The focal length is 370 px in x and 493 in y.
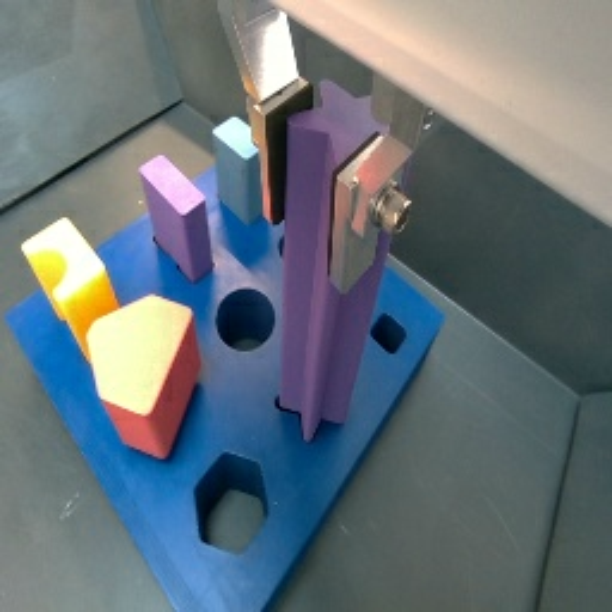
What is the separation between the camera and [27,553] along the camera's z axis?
0.23 m

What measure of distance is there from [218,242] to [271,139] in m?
0.18

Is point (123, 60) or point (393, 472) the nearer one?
point (393, 472)

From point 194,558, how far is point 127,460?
60 mm

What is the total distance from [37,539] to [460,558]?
0.28 m

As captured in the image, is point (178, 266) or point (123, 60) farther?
point (123, 60)

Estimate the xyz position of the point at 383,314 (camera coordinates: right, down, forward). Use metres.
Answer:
(0.064, 0.005, 0.285)

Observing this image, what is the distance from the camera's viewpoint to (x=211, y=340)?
26.1cm

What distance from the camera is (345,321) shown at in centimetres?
18.8

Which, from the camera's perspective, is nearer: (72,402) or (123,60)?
(72,402)

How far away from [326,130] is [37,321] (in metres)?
0.23

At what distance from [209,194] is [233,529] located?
209 millimetres

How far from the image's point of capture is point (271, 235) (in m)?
0.31

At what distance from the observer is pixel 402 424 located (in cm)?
29.6

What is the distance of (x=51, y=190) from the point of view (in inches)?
15.50

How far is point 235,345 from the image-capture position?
12.44 inches

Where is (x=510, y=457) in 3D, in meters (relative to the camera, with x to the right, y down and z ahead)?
(0.165, 0.089, 0.289)

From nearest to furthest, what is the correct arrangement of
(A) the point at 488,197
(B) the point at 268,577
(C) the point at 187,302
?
(B) the point at 268,577 < (C) the point at 187,302 < (A) the point at 488,197

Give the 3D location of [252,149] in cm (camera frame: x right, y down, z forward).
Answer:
(-3.6, -9.1, 28.9)

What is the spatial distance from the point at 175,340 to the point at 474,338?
26.9 cm

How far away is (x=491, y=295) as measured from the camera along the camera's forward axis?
1.107ft

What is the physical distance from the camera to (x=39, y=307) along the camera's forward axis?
0.863 ft

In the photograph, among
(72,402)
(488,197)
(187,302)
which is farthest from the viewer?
(488,197)
